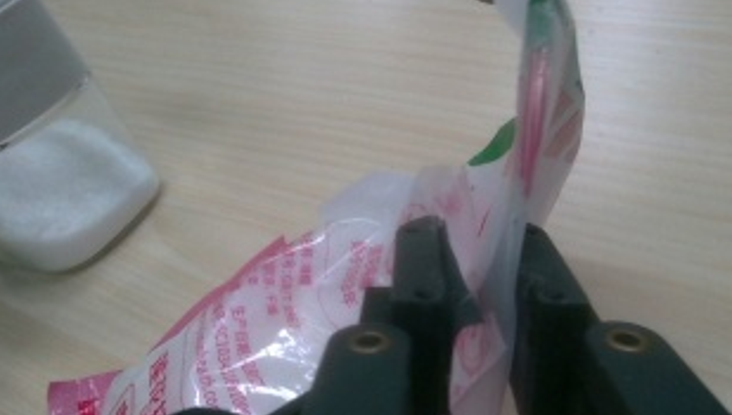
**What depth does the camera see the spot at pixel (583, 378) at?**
6.5 cm

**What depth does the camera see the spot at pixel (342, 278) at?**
13.7 cm

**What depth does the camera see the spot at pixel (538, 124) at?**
7.9 cm

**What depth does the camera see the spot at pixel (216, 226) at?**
25.0 cm

